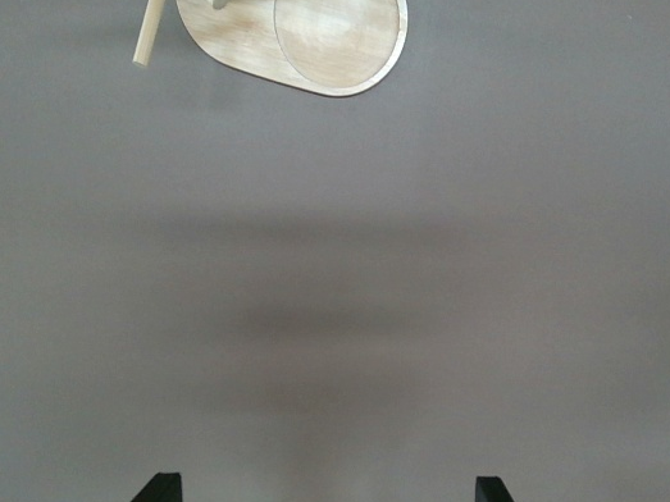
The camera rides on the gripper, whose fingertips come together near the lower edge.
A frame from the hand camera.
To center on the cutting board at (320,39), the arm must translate left.
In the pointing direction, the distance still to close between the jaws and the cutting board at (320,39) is 34 centimetres.
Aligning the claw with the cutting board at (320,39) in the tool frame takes 3 centimetres to the left and 28 centimetres up.
